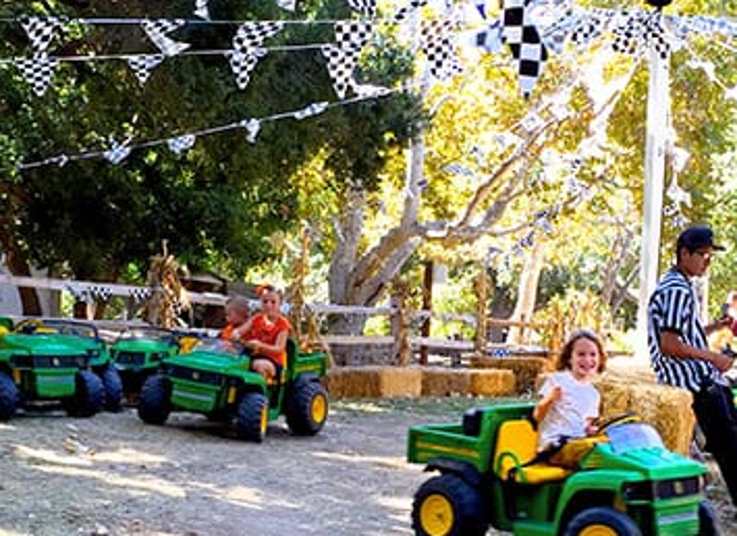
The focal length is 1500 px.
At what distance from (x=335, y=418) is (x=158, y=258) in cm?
411

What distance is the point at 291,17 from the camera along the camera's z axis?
661 inches

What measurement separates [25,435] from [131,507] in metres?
3.03

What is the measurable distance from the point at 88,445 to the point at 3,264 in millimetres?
17859

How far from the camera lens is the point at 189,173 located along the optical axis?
21.0 meters

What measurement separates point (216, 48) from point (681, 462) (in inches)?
364

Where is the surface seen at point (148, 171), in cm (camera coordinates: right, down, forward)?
(-298, -131, 2034)

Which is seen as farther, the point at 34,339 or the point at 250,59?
the point at 250,59

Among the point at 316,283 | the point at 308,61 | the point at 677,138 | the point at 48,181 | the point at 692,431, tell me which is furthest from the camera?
the point at 316,283

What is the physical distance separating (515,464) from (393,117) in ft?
38.9

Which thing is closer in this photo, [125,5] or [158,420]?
[158,420]

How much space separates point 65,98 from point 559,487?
13594mm

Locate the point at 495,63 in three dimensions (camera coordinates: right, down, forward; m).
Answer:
(2.14, -3.45, 25.10)

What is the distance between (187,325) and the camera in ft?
63.4

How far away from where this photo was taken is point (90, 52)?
16735 mm

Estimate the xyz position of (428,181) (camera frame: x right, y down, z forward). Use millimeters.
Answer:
(1128, -1615, 28014)

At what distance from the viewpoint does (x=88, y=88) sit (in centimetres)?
1780

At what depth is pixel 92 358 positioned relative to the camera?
1224 cm

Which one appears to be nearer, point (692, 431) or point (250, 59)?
point (692, 431)

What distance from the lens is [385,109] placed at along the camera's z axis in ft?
59.8

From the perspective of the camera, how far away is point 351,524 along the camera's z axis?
25.4 feet

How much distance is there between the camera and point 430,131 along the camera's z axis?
2587 centimetres

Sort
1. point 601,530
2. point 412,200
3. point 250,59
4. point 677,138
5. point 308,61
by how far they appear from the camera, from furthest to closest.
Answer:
point 677,138
point 412,200
point 308,61
point 250,59
point 601,530
